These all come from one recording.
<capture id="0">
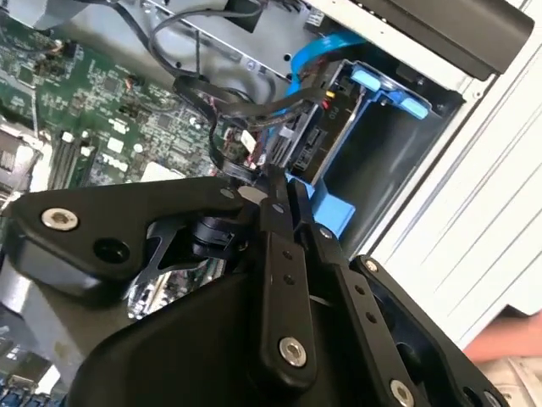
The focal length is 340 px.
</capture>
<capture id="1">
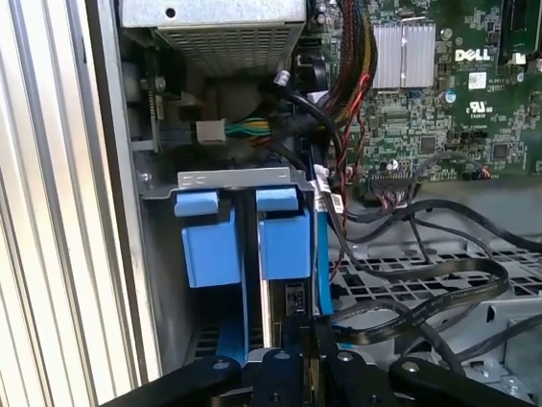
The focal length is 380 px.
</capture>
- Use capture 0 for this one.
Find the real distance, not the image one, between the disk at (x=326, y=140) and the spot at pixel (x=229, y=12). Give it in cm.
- about 11.0 cm
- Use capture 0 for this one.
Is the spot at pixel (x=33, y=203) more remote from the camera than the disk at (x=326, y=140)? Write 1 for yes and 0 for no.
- 0
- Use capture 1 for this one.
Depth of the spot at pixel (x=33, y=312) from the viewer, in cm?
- about 31.2 cm
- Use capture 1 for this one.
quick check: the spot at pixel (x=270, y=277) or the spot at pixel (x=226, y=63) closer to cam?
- the spot at pixel (x=270, y=277)
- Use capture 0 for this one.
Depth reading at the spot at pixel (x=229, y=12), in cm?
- about 22.5 cm
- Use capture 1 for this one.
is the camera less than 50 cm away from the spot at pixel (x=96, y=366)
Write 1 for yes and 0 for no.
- 1
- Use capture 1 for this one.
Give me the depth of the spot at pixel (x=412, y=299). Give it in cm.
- about 24.5 cm
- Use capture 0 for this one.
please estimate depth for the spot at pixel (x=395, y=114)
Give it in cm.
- about 26.5 cm
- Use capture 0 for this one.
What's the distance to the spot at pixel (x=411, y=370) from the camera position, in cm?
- about 9.3 cm
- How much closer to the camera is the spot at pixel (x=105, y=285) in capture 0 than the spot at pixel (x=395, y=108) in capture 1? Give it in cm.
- 21.8 cm
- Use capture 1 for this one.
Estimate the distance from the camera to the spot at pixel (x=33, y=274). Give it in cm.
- about 30.7 cm
